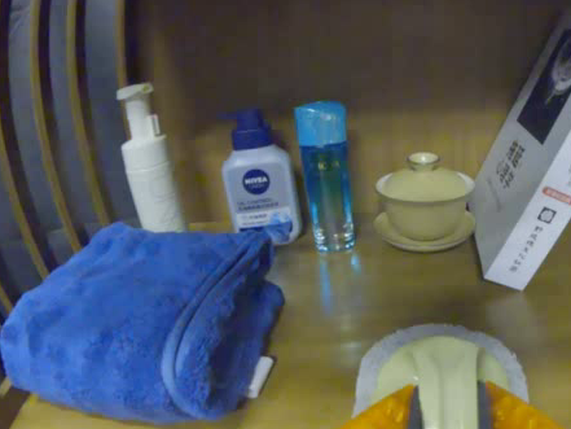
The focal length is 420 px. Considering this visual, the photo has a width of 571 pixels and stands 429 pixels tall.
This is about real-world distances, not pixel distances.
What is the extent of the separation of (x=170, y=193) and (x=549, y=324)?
333 millimetres

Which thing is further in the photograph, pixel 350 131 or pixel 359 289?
pixel 350 131

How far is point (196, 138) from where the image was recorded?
0.44 m

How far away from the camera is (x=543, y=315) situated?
0.752ft

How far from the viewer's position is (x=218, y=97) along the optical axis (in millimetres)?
414

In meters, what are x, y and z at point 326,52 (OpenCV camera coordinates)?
(0.028, -0.172, 0.372)

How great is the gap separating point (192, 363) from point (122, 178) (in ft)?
0.86

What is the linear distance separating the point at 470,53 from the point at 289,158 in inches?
7.87

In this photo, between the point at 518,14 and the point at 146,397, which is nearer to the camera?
the point at 146,397

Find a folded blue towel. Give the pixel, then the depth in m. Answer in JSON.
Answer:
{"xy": [140, 323], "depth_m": 0.214}

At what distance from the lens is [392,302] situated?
0.28 metres

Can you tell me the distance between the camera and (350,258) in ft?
1.15

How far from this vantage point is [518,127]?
0.31 meters

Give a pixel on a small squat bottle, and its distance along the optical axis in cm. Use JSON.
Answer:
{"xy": [260, 189], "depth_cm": 37.2}

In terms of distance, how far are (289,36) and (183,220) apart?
218 millimetres

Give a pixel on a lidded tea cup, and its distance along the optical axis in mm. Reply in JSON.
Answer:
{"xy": [425, 200], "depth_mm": 302}

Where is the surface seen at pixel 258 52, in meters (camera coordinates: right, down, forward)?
(-0.038, -0.175, 0.386)

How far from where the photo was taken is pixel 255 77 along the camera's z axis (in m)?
0.40

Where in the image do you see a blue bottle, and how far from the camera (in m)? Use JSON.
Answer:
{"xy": [325, 174], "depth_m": 0.335}

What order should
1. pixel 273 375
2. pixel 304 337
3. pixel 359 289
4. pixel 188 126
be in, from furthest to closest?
pixel 188 126, pixel 359 289, pixel 304 337, pixel 273 375

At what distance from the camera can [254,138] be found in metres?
0.36

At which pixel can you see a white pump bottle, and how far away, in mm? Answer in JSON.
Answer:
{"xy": [149, 161], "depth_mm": 364}
